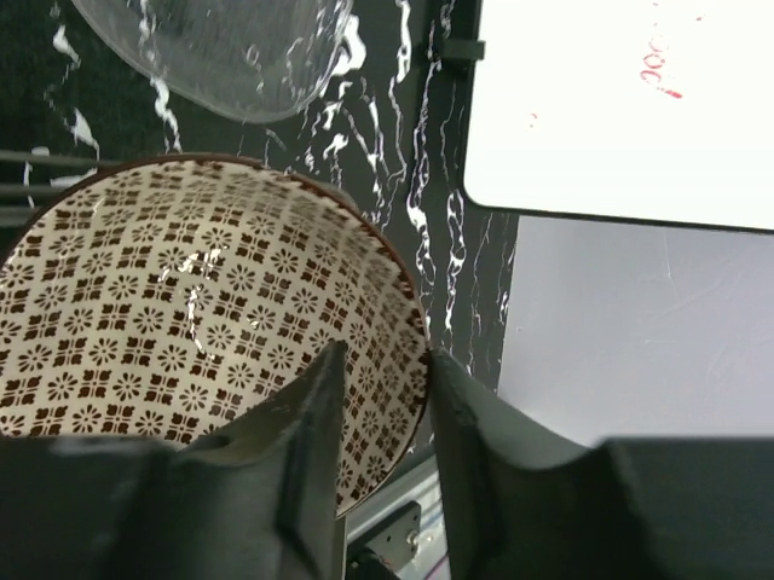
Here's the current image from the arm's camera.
The beige-brown patterned bowl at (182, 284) lies to the gripper's left.
The estimated depth of the beige-brown patterned bowl from the camera is 6 inches.
